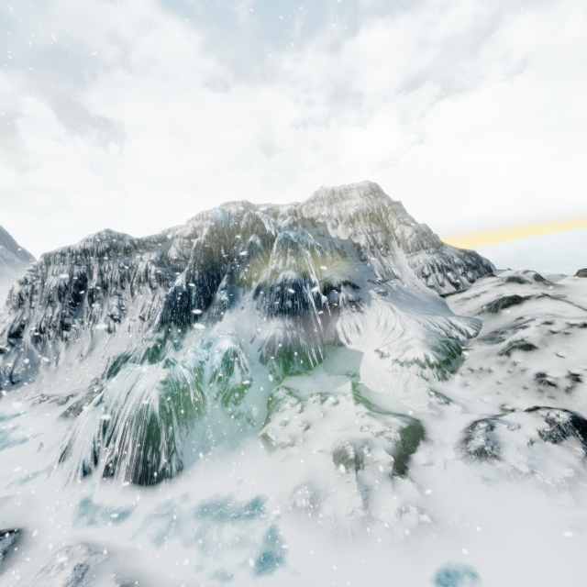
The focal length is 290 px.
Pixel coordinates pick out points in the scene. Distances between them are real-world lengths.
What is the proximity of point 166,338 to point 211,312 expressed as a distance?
155cm

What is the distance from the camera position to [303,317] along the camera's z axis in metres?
8.84

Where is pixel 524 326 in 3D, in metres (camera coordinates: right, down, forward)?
(5.23, 0.76, 6.66)

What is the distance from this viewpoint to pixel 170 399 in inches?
217

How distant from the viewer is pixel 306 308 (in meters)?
9.04

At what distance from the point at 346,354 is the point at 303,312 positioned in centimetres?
180

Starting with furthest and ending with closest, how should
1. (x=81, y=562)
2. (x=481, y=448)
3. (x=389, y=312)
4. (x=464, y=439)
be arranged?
1. (x=389, y=312)
2. (x=464, y=439)
3. (x=481, y=448)
4. (x=81, y=562)

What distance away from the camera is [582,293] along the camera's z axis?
8133 millimetres

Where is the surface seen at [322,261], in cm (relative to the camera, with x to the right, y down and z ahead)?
(113, -123, 1144)

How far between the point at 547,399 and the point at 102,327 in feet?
44.6

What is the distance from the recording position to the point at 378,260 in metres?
11.7

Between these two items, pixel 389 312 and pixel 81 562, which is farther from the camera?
pixel 389 312

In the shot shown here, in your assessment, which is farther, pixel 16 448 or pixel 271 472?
pixel 16 448

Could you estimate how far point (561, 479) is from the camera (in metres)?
3.92

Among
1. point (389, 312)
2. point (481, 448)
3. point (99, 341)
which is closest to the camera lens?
point (481, 448)

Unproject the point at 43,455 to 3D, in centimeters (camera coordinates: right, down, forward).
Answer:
(-532, 345, 625)

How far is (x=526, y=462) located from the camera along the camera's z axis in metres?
4.18

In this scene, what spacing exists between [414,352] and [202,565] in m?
5.55

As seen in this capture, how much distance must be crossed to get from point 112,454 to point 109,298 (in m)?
8.57

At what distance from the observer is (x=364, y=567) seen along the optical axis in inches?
135

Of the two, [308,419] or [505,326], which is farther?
[505,326]

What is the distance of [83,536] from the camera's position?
4293 millimetres

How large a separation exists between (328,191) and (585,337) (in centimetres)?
1095
